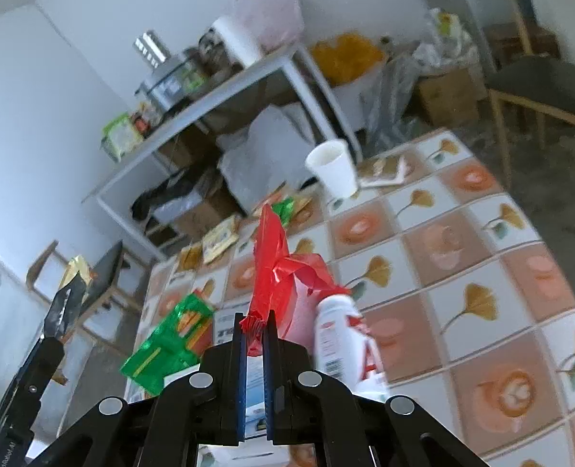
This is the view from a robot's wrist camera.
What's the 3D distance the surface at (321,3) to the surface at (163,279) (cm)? about 190.9 centimetres
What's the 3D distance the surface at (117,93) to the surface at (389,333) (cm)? about 281.6 centimetres
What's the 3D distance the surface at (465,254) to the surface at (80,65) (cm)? about 295.9 centimetres
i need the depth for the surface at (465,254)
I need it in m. about 0.299 metres
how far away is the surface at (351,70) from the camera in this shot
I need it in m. about 1.474 metres
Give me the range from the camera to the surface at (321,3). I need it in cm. about 149.3 centimetres
